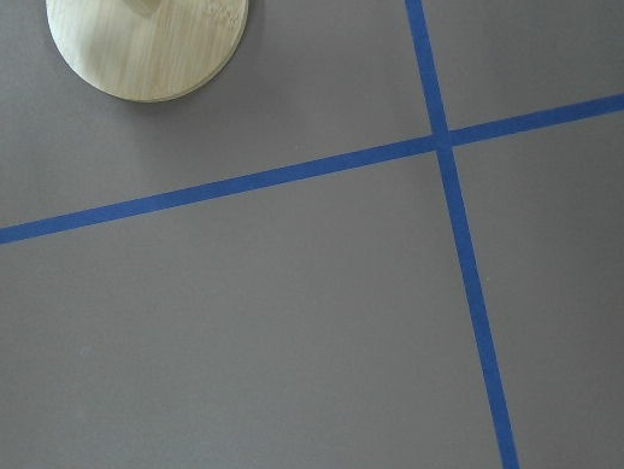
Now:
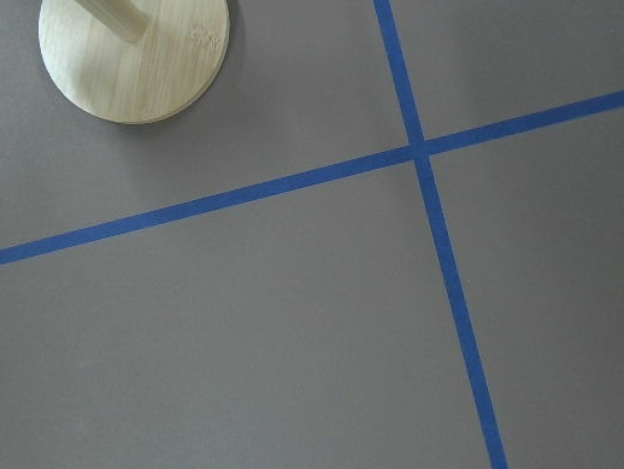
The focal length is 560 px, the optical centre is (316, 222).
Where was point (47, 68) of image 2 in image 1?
[54, 39]
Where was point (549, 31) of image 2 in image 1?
[583, 22]
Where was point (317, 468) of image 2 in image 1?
[324, 465]
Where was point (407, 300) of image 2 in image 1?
[424, 296]
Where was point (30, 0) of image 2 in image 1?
out of view
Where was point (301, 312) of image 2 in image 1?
[313, 305]
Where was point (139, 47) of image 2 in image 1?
[152, 21]
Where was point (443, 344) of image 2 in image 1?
[459, 342]
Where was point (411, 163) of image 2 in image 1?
[433, 154]
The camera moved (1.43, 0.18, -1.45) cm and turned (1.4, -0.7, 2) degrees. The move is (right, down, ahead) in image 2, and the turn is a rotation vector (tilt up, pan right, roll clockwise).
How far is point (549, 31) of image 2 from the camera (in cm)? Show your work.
In image 1: (583, 22)
Lens distortion: small
With the camera's turn undone = (583, 22) rotated by (-1.4, 0.7, -2) degrees = (582, 27)
Shift in x = 582 − 549 = 33 px
Pixels from centre = 582 − 316 = 266 px
Depth = (focal length × move right − pixels from centre × move ahead) ÷ shift = (560 × 1.43 − 266 × (-1.45)) ÷ 33 = (800.8 − (-385.7)) ÷ 33 = 1186.5 ÷ 33 = 36.0 cm
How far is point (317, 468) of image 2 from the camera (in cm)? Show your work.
In image 1: (324, 465)
Lens distortion: small
With the camera's turn undone = (324, 465) rotated by (-1.4, 0.7, -2) degrees = (340, 481)
Shift in x = 340 − 317 = 23 px
Pixels from centre = 340 − 316 = 24 px
Depth = (focal length × move right − pixels from centre × move ahead) ÷ shift = (560 × 1.43 − 24 × (-1.45)) ÷ 23 = (800.8 − (-34.8)) ÷ 23 = 835.6 ÷ 23 = 36.3 cm
